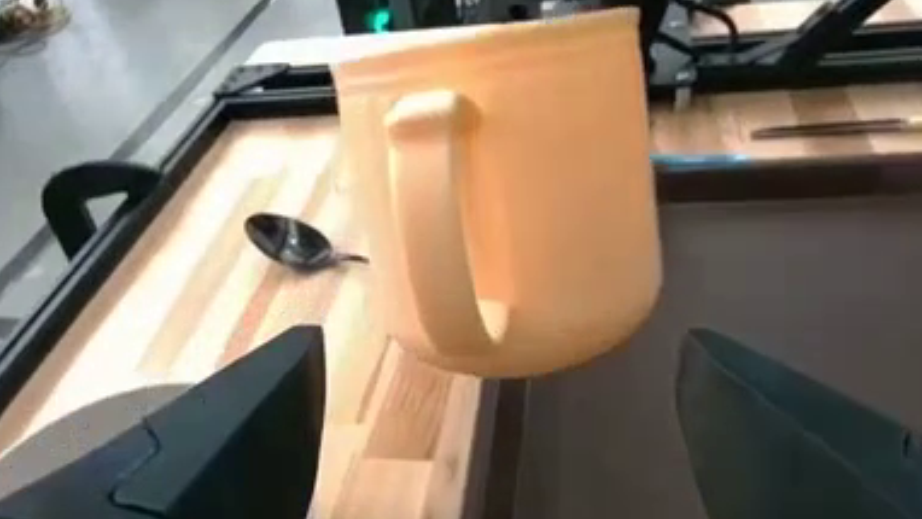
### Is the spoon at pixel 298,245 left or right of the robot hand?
With the gripper as reference, the spoon at pixel 298,245 sits to the left.

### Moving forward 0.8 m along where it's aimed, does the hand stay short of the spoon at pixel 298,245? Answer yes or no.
No

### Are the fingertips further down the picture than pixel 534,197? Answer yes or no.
Yes.

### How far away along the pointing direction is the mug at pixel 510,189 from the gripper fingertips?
The axial distance from the jaws to the mug at pixel 510,189 is 0.08 m.

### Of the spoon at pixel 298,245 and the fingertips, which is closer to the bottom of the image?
The fingertips are nearer the bottom of the image than the spoon at pixel 298,245.

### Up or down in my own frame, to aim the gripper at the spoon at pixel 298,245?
For pointing at the spoon at pixel 298,245, the required vertical shift in the end effector's frame is down.

